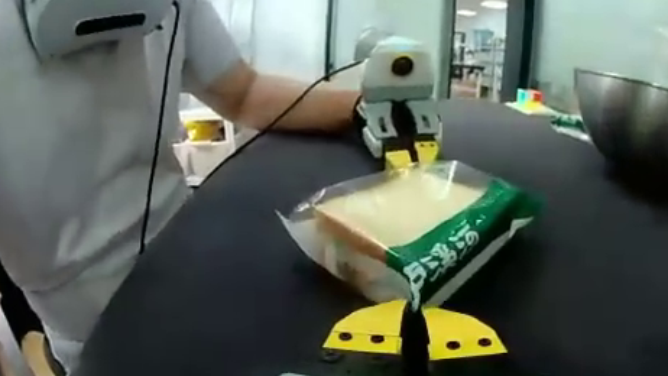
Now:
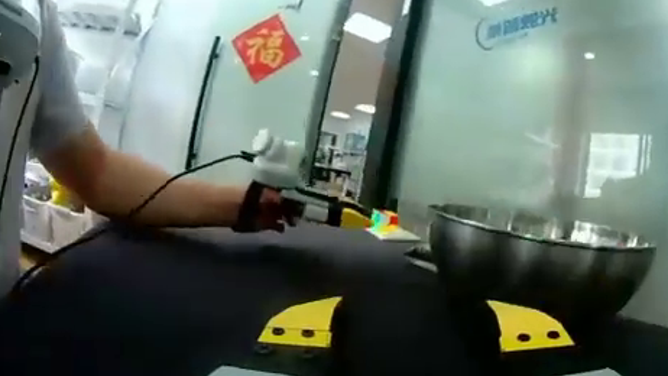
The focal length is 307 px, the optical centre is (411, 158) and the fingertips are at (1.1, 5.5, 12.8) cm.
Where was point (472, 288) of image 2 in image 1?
[607, 141]
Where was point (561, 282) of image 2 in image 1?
out of view
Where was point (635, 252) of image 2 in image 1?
out of view
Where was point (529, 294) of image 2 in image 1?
[650, 147]
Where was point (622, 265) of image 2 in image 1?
out of view
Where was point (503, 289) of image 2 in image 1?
[631, 140]
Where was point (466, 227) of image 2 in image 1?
[605, 81]
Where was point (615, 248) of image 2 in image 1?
out of view
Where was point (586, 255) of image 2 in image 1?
out of view
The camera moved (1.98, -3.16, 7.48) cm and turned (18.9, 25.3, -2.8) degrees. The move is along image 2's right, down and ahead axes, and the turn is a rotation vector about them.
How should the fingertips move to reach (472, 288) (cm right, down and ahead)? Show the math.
In image 1: (607, 141)
Lens distortion: too large to triangulate
Depth by eye ≈ 26.0 cm
Right of the camera ≈ 5.6 cm
Down from the camera ≈ 12.0 cm
From the fingertips = (right, down, depth) - fingertips = (5.6, 12.0, 26.0) - (1.1, 5.5, 12.8) = (4.5, 6.5, 13.2) cm
If I closed now, would that point be between the fingertips? no
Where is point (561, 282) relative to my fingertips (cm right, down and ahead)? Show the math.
In image 1: out of view, so can't triangulate
Depth by eye ≈ 20.8 cm
Right of the camera ≈ 12.0 cm
Down from the camera ≈ 9.9 cm
From the fingertips = (right, down, depth) - fingertips = (12.0, 9.9, 20.8) - (1.1, 5.5, 12.8) = (10.9, 4.4, 8.0) cm
If I closed now, would that point be between the fingertips? no
